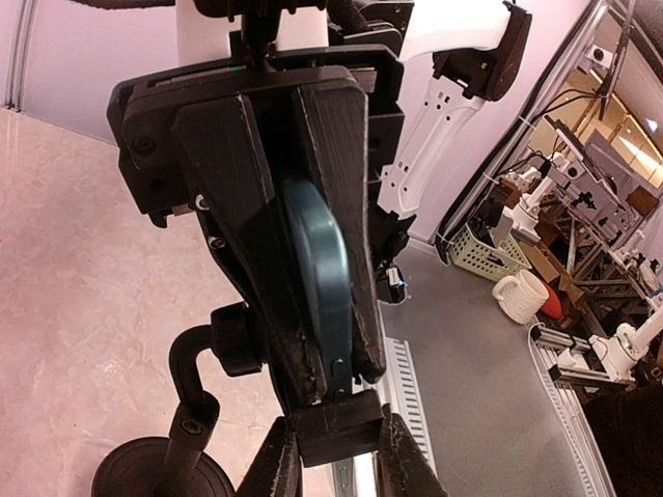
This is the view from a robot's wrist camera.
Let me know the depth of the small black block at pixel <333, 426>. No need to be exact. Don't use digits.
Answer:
eighty-five millimetres
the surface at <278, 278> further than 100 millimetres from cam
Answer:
nope
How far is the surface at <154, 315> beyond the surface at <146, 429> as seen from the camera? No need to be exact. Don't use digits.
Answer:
ninety-six millimetres
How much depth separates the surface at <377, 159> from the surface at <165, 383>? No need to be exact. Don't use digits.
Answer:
one hundred eighty-three millimetres
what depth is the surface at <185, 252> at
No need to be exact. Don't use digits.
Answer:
four hundred sixty-nine millimetres
